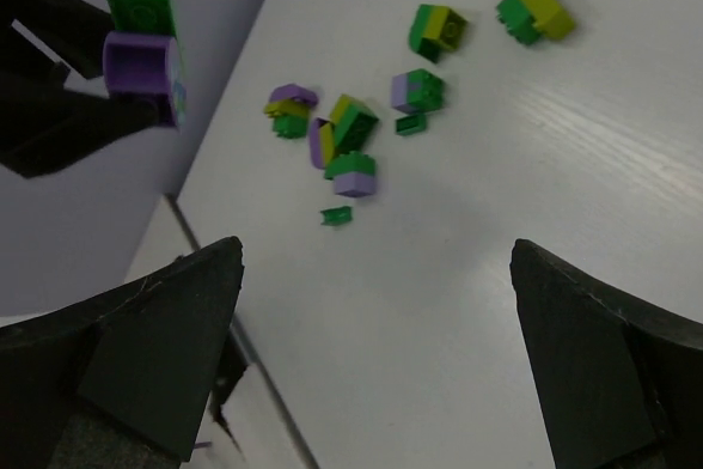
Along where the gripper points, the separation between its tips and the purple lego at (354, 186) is 0.224 m.
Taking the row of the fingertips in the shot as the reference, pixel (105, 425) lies below it.
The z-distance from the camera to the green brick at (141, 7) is 0.246 m.
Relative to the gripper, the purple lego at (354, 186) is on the left.
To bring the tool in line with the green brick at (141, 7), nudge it left.
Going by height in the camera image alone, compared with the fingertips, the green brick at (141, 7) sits higher.
